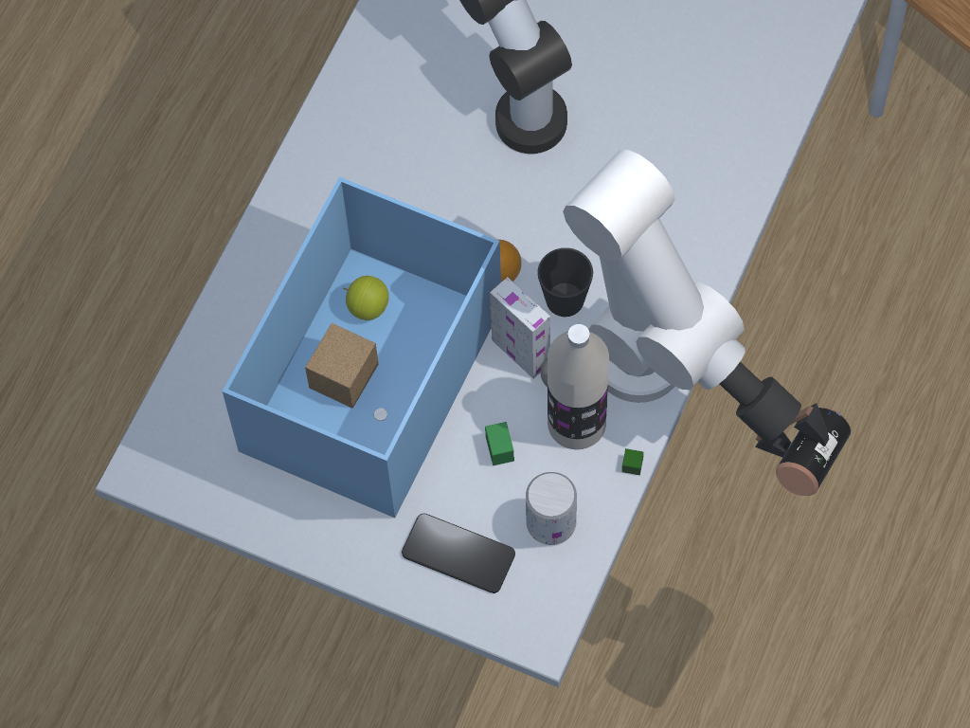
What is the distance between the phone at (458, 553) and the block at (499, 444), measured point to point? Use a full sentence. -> Going straight from the phone at (458, 553) to the block at (499, 444) covers 0.17 meters.
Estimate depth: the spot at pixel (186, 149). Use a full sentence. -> In this image, the depth of the spot at pixel (186, 149) is roughly 5.15 meters.
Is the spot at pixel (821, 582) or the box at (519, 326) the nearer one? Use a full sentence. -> From the camera's viewpoint, the closer of the spot at pixel (821, 582) and the box at (519, 326) is the box at (519, 326).
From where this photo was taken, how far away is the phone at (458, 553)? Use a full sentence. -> The range from the camera to the phone at (458, 553) is 3.96 meters.
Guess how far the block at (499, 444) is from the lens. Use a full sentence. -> In this image, the depth of the block at (499, 444) is roughly 4.00 meters.
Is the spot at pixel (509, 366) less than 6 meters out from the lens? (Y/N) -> Y
